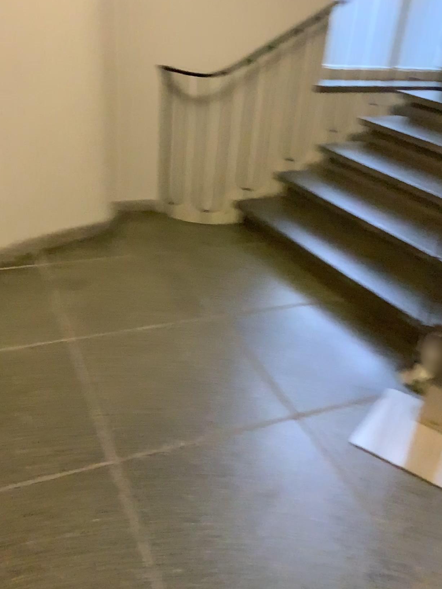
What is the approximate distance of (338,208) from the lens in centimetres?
327

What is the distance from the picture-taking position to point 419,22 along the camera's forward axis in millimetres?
3849

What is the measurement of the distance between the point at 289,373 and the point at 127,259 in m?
1.22

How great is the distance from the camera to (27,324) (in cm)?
248

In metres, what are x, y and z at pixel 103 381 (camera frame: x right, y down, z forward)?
(-0.45, 0.33, 2.19)

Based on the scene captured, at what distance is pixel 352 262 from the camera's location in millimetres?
2974

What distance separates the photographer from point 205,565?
5.10 feet

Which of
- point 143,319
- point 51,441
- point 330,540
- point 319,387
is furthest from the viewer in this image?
point 143,319

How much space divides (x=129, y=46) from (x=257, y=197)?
4.10 feet

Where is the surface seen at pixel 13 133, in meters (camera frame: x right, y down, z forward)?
(-1.00, -0.78, 2.75)

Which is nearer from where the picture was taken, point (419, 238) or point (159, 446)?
point (159, 446)

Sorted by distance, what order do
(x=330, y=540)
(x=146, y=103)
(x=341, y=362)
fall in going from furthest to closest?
(x=146, y=103), (x=341, y=362), (x=330, y=540)

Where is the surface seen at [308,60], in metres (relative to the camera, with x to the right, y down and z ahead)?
(0.59, -1.58, 3.82)

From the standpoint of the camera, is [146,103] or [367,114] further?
[367,114]

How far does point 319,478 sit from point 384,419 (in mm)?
418

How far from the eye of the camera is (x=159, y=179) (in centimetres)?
376

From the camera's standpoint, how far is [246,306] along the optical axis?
9.17 ft

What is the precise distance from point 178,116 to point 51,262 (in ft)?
4.29

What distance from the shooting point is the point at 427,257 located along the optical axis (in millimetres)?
2803

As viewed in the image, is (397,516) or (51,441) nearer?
(397,516)

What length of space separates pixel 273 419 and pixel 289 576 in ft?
2.03

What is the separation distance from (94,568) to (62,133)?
2.20 metres

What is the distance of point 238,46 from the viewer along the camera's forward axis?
357cm
